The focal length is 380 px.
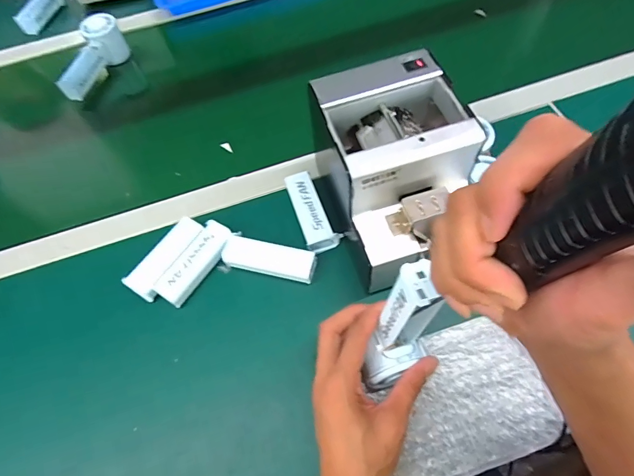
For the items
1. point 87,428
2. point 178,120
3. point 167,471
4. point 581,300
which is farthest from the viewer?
point 178,120

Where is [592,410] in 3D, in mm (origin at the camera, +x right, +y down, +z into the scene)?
(155, 96, 213)

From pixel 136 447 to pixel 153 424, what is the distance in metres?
0.024

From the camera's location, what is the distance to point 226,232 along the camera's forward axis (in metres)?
0.442

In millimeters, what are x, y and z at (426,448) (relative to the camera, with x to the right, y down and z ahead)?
(98, 188, 339)

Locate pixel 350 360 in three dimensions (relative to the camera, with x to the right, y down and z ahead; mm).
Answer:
(27, 99, 308)

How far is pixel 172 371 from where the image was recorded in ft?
1.298

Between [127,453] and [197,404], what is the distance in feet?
0.252

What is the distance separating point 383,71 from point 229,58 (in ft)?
1.735

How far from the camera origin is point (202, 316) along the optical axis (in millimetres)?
416

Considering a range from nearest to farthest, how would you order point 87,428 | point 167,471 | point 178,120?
point 167,471, point 87,428, point 178,120

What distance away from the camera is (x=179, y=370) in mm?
395

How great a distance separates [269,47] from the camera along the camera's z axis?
2.609 feet

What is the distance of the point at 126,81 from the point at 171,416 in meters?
0.572

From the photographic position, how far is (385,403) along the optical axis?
0.305 metres

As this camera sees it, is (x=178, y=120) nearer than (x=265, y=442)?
No

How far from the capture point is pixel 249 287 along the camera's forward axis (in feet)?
1.381

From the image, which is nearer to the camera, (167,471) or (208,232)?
(167,471)

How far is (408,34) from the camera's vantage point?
2.375 feet

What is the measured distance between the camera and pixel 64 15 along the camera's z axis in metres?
0.763

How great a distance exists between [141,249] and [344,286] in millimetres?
262

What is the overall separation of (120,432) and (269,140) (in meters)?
0.594

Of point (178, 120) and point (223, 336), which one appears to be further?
point (178, 120)
